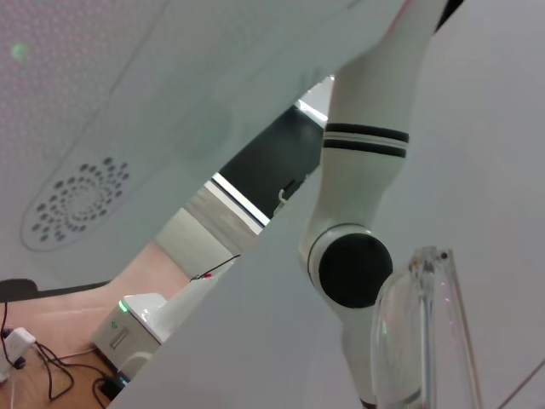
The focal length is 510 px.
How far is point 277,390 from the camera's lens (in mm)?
723

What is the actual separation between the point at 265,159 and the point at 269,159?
38 millimetres

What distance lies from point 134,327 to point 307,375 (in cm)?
133.7

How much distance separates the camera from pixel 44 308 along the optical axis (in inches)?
75.96

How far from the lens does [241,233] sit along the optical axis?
4734 millimetres

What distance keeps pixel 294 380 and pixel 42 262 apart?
55.4 cm

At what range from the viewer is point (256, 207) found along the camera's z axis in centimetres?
443.7

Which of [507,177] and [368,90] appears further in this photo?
[507,177]

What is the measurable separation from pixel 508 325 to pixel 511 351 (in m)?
0.03

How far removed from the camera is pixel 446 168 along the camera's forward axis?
714 mm

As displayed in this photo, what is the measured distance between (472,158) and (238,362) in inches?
17.03

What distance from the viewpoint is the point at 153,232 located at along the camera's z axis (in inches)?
11.11

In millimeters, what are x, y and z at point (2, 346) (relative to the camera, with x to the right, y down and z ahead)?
(-783, 399, 1479)

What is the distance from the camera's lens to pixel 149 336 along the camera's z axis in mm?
1887

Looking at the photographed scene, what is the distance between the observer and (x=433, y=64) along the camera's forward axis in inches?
28.91

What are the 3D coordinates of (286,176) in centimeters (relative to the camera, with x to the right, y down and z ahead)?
(7.1, -25.3, 441.7)

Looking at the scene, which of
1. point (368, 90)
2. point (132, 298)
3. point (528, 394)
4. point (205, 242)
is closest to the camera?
point (368, 90)

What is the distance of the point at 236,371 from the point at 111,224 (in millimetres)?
545

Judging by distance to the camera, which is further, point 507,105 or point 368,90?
point 507,105

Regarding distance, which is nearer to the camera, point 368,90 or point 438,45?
point 368,90

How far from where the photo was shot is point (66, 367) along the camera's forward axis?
1738 millimetres

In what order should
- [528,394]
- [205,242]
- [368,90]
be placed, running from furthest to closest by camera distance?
[205,242]
[528,394]
[368,90]

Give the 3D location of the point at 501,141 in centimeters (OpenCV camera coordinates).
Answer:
(30.2, -8.8, 70.4)
